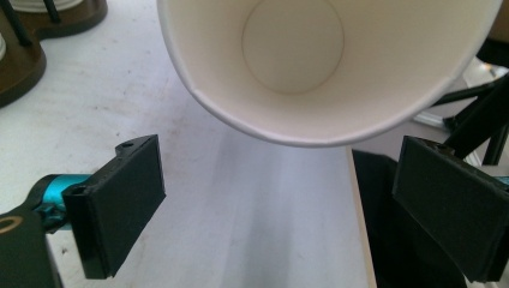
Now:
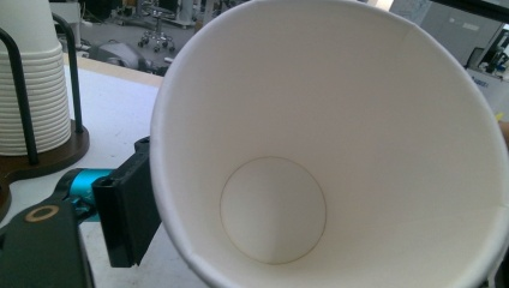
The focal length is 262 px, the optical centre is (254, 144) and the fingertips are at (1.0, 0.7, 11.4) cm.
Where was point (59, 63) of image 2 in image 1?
out of view
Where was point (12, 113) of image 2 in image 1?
out of view
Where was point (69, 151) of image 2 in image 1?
[87, 12]
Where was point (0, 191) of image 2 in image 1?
[33, 46]
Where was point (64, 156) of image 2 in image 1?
[83, 16]
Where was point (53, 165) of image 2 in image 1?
[74, 24]
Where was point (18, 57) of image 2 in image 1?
out of view
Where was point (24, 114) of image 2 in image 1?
out of view
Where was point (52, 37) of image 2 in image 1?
out of view
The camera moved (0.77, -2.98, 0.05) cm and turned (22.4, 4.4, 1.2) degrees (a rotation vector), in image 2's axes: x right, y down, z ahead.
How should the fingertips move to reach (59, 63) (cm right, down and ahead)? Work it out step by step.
Same point in image 1: out of view, so can't triangulate
Depth ~ 23.9 cm
Right of the camera ~ -18.1 cm
Down from the camera ~ -7.5 cm
From the fingertips = (right, down, depth) - fingertips = (-18.1, -7.5, 23.9) - (1.0, 0.7, 11.4) = (-19.1, -8.2, 12.5) cm
If I closed now, would that point be between the fingertips? no
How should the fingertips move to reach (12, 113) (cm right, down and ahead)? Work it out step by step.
Same point in image 1: out of view, so can't triangulate
Depth ~ 21.7 cm
Right of the camera ~ -20.3 cm
Down from the camera ~ -2.6 cm
From the fingertips = (right, down, depth) - fingertips = (-20.3, -2.6, 21.7) - (1.0, 0.7, 11.4) = (-21.3, -3.3, 10.3) cm
If I closed now, would that point be between the fingertips? no
